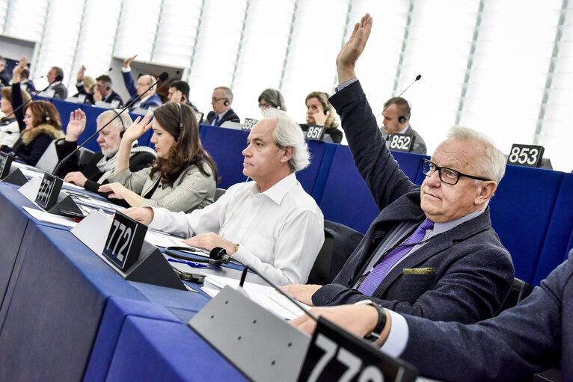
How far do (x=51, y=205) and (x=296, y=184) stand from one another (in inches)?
35.4

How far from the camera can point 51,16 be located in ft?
34.6

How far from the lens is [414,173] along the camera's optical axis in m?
2.51

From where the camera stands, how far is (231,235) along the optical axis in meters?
2.08

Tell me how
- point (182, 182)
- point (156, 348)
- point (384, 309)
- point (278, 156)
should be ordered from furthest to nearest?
point (182, 182)
point (278, 156)
point (384, 309)
point (156, 348)

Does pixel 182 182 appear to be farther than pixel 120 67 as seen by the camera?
No

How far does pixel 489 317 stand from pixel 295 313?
1.45 ft

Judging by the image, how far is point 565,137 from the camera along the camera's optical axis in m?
5.32

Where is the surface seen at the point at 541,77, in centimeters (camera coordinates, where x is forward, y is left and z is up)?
(550, -265, 118)

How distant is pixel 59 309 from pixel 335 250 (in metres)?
1.10

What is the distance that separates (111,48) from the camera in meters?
10.0

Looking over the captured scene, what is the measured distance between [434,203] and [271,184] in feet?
2.85

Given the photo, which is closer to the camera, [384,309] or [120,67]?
[384,309]

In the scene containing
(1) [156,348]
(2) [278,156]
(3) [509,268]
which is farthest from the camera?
(2) [278,156]

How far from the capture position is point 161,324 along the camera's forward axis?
77 cm

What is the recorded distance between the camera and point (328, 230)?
78.0 inches

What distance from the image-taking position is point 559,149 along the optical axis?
5344 mm

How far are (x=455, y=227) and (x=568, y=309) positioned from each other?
18.5 inches

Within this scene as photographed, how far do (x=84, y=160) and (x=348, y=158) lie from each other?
2.30 metres

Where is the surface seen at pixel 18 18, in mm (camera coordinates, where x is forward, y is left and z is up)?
(10648, 5395, 3477)

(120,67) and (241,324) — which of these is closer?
(241,324)

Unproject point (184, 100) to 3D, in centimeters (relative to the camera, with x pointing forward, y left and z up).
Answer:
(570, 110, 97)

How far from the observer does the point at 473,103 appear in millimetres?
5961
